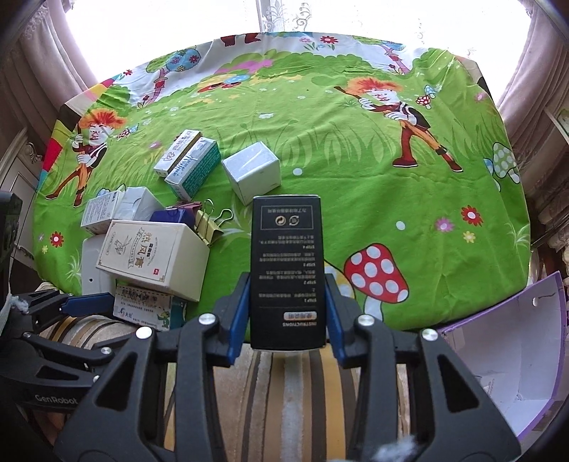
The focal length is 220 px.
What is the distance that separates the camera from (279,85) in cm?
34.3

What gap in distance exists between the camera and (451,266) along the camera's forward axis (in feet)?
0.545

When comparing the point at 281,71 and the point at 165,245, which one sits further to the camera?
the point at 281,71

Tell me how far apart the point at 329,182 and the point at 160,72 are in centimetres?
55.6

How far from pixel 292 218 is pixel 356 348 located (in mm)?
72

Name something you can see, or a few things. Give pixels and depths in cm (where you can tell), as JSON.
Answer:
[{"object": "green cartoon cloth", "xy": [356, 178], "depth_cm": 22.5}, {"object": "tall black box", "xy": [286, 270], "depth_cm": 10.6}, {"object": "open purple-edged white box", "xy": [509, 355]}]

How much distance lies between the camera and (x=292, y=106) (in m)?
0.301

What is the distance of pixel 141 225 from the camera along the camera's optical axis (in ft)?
0.508

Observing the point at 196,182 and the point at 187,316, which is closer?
the point at 187,316

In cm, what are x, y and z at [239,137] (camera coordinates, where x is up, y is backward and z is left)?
(11.1, -27.1, 6.4)

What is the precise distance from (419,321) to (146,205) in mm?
278

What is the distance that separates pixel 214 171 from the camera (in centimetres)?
24.3

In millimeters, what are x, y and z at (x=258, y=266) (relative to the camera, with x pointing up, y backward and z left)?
(-23, -108, 15)

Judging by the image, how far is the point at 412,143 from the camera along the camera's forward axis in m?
0.250

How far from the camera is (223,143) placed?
268mm

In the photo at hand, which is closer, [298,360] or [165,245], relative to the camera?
[298,360]

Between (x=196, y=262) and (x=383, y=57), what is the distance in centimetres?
56.8

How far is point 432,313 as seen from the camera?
0.149 m
